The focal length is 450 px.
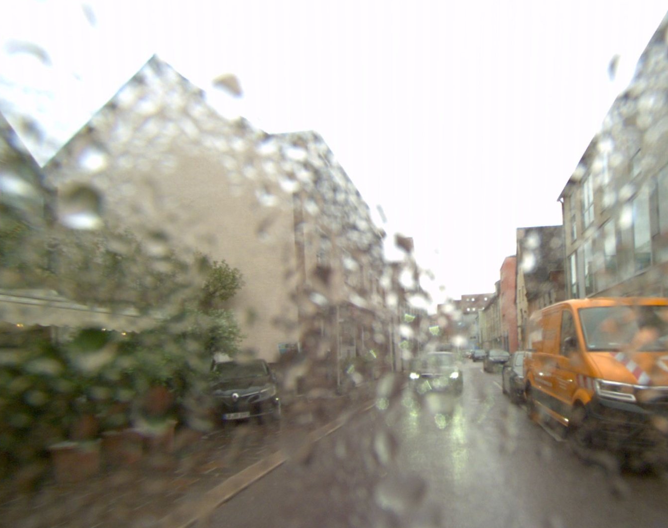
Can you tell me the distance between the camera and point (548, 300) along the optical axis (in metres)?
29.5

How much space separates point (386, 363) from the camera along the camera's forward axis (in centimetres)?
2591

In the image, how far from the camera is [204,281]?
45.8 feet

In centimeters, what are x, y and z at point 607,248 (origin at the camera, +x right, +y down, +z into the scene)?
(1109, -71, 1728)

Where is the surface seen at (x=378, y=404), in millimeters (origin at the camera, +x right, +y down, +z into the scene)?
(1317, 4036, 12531)

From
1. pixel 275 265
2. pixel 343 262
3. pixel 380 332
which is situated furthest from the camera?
pixel 380 332

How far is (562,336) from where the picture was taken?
21.8ft

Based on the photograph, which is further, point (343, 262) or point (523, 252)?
point (523, 252)

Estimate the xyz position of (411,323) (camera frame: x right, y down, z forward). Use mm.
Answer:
(6869, 5145, 38540)

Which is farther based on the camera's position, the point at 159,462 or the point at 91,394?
the point at 159,462

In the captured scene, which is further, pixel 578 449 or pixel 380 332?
pixel 380 332

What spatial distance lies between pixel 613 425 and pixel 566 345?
1336mm

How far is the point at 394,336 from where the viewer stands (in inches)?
1099

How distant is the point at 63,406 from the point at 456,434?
6.21 meters

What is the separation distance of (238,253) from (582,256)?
15952mm

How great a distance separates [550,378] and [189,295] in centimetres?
996

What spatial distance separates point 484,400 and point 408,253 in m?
26.5

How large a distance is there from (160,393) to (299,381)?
278 inches

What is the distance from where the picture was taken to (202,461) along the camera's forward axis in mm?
6769

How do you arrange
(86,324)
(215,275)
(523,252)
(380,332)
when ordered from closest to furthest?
1. (86,324)
2. (215,275)
3. (380,332)
4. (523,252)

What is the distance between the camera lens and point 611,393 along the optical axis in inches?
183

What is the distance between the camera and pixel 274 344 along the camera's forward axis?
14.2 meters

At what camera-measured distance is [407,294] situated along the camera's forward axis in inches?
1478
